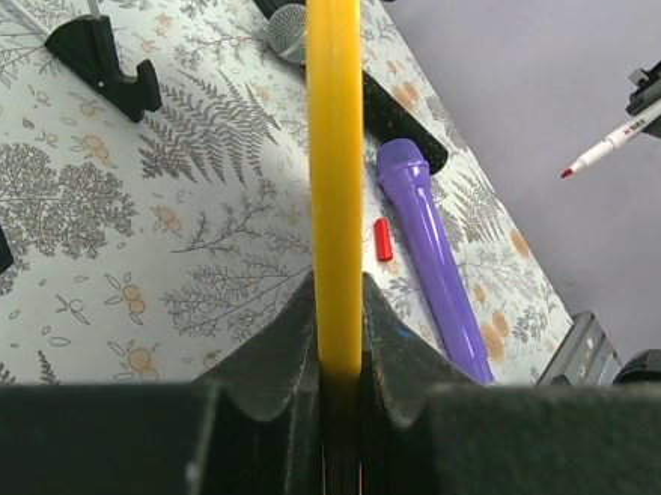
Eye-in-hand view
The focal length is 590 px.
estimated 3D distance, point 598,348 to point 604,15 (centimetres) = 43
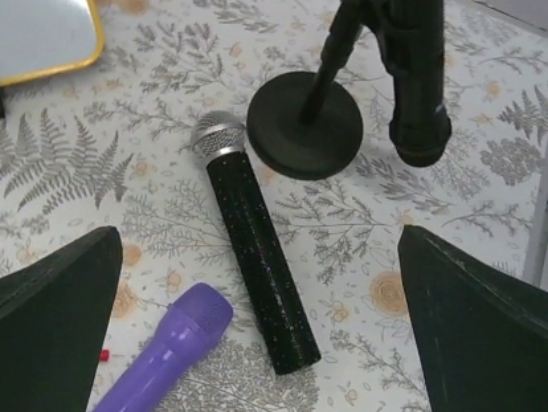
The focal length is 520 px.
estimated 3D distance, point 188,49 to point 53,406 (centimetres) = 47
